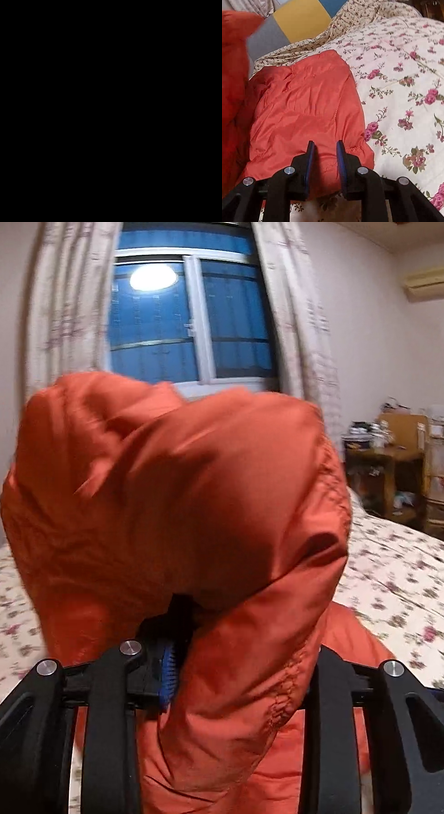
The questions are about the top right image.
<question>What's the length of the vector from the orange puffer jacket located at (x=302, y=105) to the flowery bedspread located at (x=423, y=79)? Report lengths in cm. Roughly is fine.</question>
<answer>I get 20 cm.</answer>
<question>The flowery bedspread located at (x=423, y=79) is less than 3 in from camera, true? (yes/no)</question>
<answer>No</answer>
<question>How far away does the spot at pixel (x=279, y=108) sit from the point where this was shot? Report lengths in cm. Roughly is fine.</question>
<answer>Looks like 19 cm.</answer>
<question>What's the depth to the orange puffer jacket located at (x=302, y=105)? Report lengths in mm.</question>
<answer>About 182 mm from the camera.</answer>
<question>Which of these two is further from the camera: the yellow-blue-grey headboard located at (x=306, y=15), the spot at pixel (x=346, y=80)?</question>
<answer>I'd go with the yellow-blue-grey headboard located at (x=306, y=15).</answer>
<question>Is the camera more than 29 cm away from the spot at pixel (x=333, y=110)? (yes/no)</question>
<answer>No</answer>
